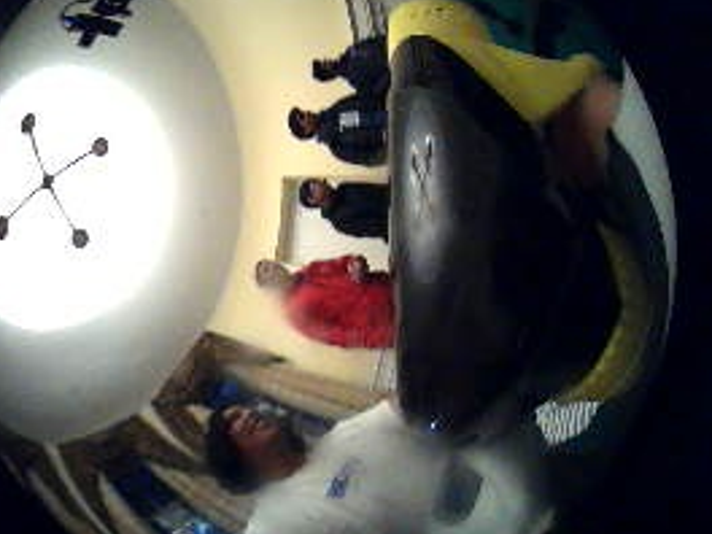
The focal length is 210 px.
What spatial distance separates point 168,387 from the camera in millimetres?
1941

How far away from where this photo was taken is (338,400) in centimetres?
221.3

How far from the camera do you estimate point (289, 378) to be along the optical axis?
2393 mm

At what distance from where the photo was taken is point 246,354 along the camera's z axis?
2.605m
